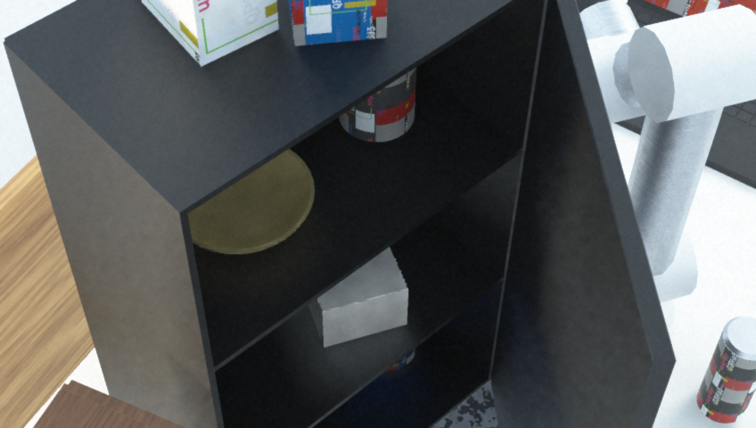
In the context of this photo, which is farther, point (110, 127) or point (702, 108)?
point (702, 108)

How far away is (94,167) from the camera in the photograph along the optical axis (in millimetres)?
871

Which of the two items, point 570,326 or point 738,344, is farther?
point 738,344

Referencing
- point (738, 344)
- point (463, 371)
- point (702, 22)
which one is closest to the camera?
point (702, 22)

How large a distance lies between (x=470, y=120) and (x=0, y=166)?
5.249 feet

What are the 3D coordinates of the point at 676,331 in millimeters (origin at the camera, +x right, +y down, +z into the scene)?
(337, 132, 1416)

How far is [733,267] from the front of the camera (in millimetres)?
1474

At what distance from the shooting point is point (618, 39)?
47.55 inches

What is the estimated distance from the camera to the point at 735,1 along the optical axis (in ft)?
5.510

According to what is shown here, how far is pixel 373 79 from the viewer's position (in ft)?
2.826

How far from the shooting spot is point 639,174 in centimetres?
120.0

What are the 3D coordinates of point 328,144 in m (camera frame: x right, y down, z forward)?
(-0.042, -0.059, 1.076)

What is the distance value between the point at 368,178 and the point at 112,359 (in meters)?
0.304

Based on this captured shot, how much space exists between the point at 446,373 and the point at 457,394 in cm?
2.9

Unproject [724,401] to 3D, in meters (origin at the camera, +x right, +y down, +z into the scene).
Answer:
(0.361, 0.195, 1.305)

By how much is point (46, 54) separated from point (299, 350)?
0.409m

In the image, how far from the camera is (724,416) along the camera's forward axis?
1.326 metres

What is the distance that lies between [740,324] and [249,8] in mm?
656

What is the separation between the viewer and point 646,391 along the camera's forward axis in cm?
74.6

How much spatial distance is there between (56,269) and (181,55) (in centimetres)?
72.8

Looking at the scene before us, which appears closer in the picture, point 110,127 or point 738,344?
point 110,127

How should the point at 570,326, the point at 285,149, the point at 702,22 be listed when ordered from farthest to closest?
the point at 702,22, the point at 570,326, the point at 285,149

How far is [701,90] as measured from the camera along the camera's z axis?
1.066m
